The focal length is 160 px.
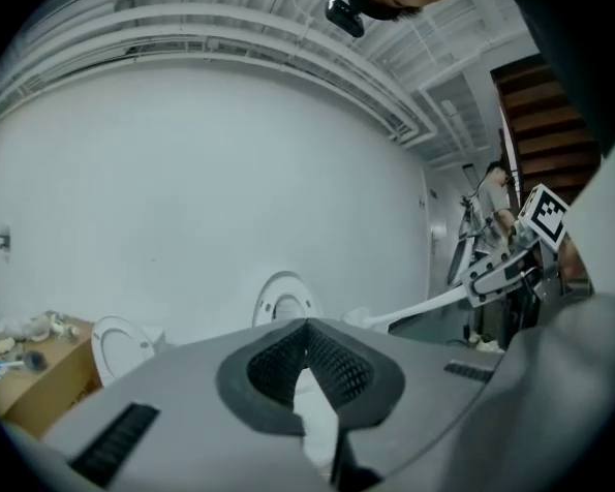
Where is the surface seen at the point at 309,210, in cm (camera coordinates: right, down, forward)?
(1.3, -22.3, 95.6)

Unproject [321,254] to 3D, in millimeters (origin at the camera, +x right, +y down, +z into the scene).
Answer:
(92, 56, 989)

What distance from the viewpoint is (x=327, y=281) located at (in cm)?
100.1

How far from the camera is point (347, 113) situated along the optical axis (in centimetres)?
117.6

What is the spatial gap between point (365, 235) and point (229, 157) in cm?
106.0

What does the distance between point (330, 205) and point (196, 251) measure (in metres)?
0.84

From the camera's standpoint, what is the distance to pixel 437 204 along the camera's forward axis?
6.553 feet

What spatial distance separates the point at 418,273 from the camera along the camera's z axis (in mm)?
1583

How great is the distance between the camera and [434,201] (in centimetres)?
193.7

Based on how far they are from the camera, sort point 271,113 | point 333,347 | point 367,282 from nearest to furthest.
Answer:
point 333,347 → point 271,113 → point 367,282

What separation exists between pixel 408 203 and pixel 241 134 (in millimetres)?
1701

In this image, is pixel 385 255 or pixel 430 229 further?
pixel 430 229

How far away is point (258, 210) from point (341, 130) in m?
1.00

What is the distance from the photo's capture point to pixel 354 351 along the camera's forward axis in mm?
66

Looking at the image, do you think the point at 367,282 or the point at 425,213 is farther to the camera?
the point at 425,213

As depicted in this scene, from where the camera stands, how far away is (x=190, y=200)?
659mm

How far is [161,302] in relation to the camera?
22.92 inches

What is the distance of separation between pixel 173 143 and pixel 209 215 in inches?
19.17

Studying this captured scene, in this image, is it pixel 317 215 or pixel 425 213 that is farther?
pixel 425 213

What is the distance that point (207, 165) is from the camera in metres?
0.69

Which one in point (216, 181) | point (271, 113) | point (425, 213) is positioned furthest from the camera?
point (425, 213)

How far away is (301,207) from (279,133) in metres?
0.52

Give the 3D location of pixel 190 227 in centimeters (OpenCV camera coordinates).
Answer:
(-58.0, -8.9, 66.2)
